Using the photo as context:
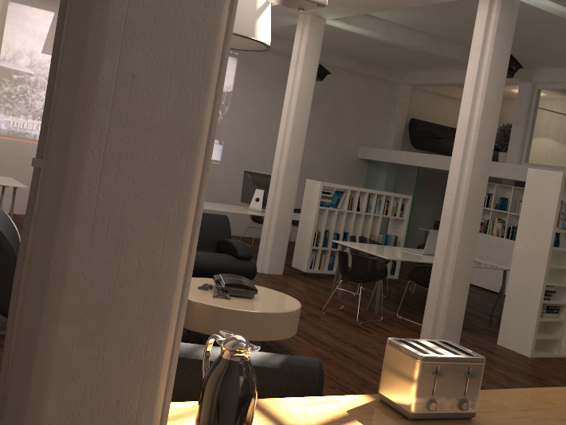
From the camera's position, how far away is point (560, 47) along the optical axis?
13.8m

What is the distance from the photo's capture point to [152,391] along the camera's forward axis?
2.21m

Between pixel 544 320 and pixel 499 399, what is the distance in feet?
23.4

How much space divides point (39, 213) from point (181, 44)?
27.1 inches

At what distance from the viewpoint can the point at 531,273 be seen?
1031cm

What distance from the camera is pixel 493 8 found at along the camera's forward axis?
30.3 ft

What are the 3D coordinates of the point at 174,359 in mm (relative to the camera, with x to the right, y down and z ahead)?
(-356, 479, 2351)

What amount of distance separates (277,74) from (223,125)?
2.07 m

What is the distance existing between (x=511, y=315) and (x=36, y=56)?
11437mm

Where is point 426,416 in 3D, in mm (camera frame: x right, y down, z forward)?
(632, 898, 3150)

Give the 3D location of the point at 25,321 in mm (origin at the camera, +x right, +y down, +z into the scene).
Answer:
(-789, 333, 2200)

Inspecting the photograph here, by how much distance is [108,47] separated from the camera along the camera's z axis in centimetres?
198

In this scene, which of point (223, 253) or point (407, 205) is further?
point (407, 205)

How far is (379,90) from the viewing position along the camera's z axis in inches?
810

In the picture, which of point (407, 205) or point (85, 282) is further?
point (407, 205)

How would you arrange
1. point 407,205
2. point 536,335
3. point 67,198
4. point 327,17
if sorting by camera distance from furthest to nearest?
point 407,205, point 327,17, point 536,335, point 67,198

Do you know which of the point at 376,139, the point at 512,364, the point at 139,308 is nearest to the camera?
the point at 139,308

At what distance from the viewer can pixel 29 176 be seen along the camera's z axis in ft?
52.6

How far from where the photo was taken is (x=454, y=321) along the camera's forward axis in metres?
9.57

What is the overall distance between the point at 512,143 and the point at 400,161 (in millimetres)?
3165

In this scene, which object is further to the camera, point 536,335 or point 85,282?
point 536,335

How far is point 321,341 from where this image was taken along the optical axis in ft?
29.9

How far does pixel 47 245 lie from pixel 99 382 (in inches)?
16.9
